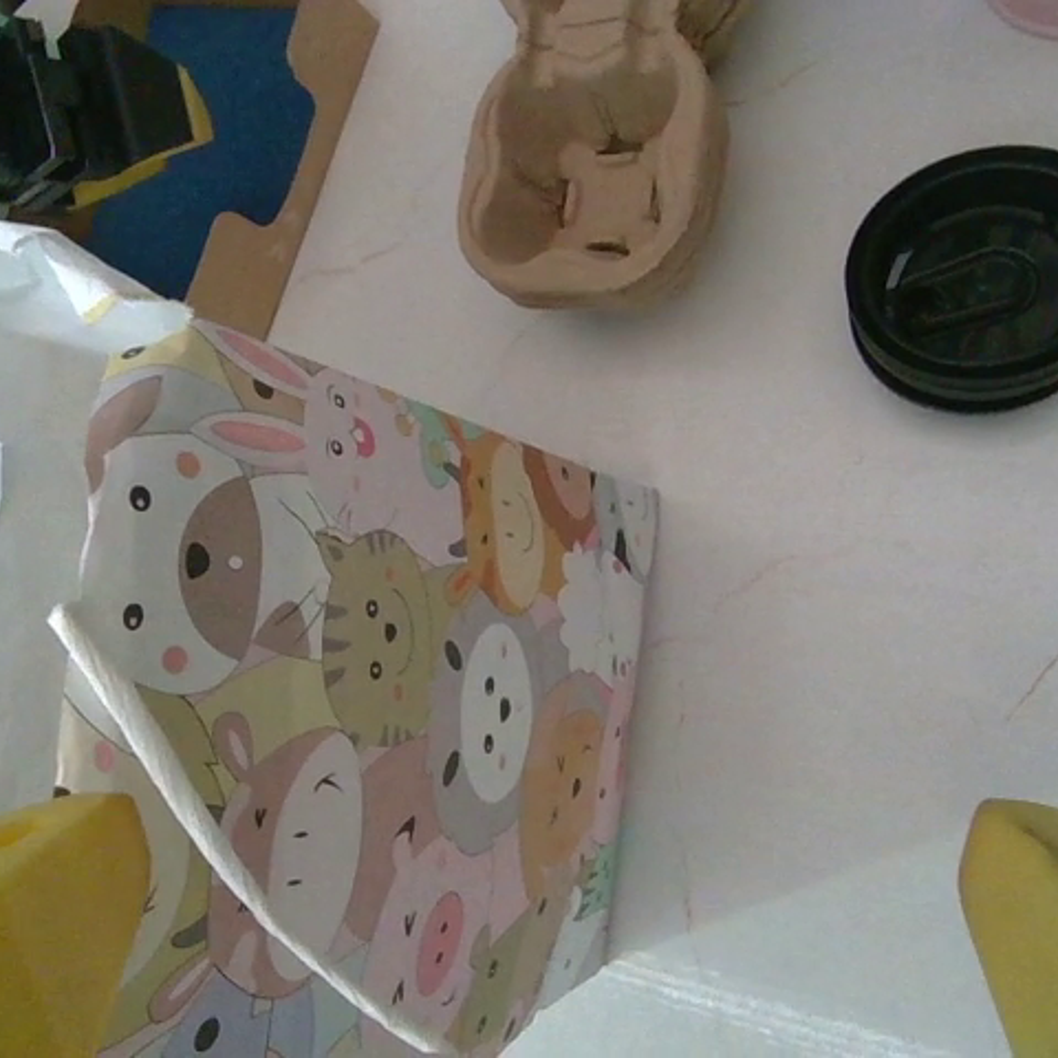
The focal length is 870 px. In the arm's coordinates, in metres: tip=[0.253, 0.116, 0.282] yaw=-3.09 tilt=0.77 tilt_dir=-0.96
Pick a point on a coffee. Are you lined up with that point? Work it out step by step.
Coffee: at (995, 276)
Going straight down, the gripper lands at: (869, 723)
Gap right in the picture ≈ 0.054 m
Gap up in the picture ≈ 0.157 m
Picture right, in the arm's axes = (cos(yaw), sin(yaw)) = (cos(-3.09), sin(-3.09)) = (-0.999, -0.052)
Picture up, in the arm's axes = (-sin(yaw), cos(yaw)) = (0.052, -0.999)
Move = gap right × picture right + gap up × picture up = 0.054 × (-0.999, -0.052) + 0.157 × (0.052, -0.999) = (-0.046, -0.160) m
New position = tip + move = (0.253, 0.116) + (-0.046, -0.160) = (0.207, -0.044) m
Length of the move = √((-0.046)² + (-0.160)²) = 0.166 m
Lined up (within 0.02 m)? 0.166 ≥ 0.02, so no
